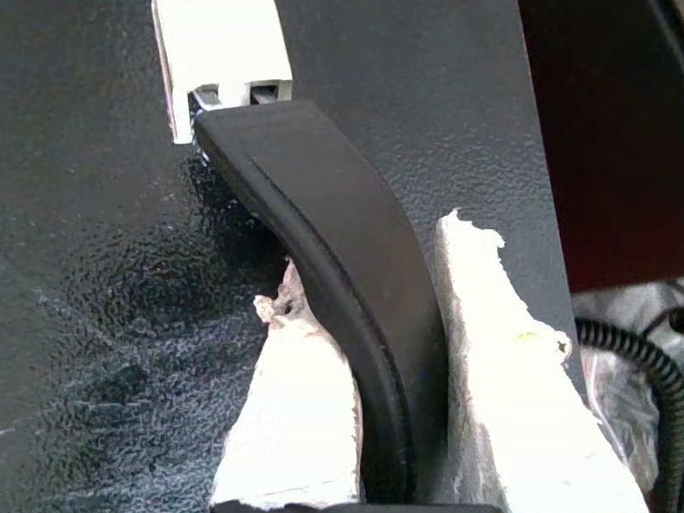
<question>What's the camera's distance to the spot at <597, 240>? Round it.</question>
<answer>31 cm</answer>
<question>What's the camera's distance to the spot at <156, 153>? Round it.</question>
<answer>13 cm</answer>
<question>What's the camera's distance to the spot at <588, 18>? Round it.</question>
<answer>27 cm</answer>
<question>What's the camera's distance to the spot at <146, 450>? Round it.</question>
<answer>12 cm</answer>
<question>What's the camera's distance to the spot at <177, 190>? Round it.</question>
<answer>13 cm</answer>
<question>What's the camera's distance to the spot at <0, 299>? Round it.</question>
<answer>12 cm</answer>
<question>In this photo, does the spot at <45, 38> lie less than 30 cm from the point the shot was taken from? Answer yes or no.</question>
<answer>yes</answer>
